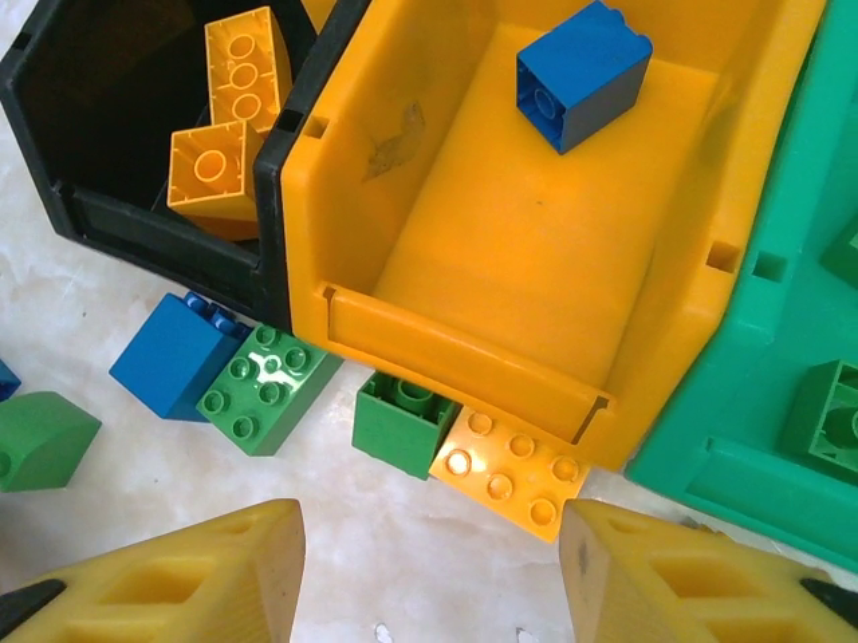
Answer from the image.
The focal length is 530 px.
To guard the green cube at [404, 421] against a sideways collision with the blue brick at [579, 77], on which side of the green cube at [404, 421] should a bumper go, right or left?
right
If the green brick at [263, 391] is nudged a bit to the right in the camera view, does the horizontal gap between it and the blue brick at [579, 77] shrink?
yes
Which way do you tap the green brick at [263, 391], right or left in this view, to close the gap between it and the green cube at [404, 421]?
right
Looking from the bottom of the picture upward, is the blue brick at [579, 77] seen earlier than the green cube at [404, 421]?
no
